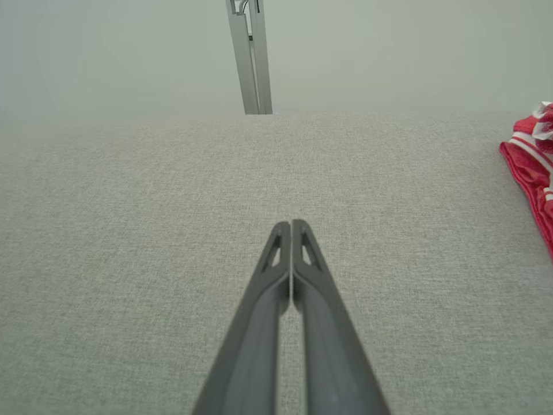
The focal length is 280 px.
How far from the camera would you say pixel (58,356) is in cm?
=> 18.6 cm or so.
How much distance separates the camera from pixel (155,125) in cm?
=> The camera is 43.7 cm from pixel (155,125).
Range to pixel (196,356) in cm?
=> About 17.9 cm from the camera.
What is the distance between the camera and pixel (350,181) in cm?
=> Approximately 28.4 cm.
